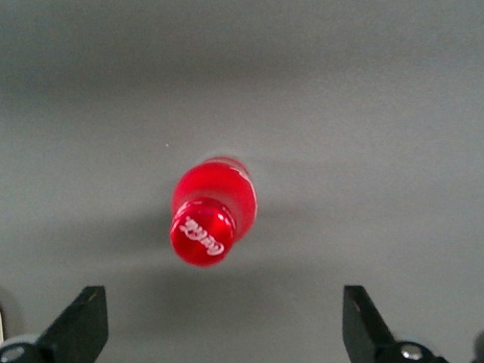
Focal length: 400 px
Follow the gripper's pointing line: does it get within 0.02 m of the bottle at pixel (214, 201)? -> No
